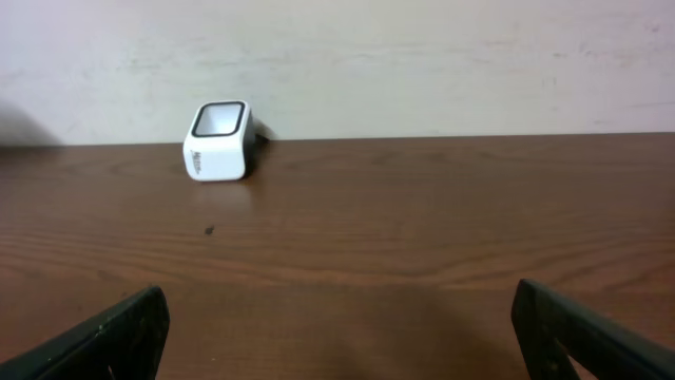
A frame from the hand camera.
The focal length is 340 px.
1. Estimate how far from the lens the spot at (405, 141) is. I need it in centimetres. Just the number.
59
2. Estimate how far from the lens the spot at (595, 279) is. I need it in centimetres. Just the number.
31
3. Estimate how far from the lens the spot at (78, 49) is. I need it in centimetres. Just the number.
58
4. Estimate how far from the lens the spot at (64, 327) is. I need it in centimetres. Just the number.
30
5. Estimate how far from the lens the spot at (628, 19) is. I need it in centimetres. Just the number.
48
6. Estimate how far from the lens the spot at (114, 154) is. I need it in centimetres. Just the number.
62
